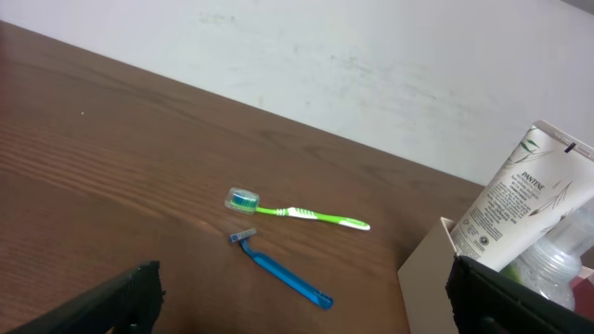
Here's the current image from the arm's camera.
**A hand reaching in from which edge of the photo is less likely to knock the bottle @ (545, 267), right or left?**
left

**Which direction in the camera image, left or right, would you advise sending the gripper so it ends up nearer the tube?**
right

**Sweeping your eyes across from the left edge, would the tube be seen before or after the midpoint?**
after

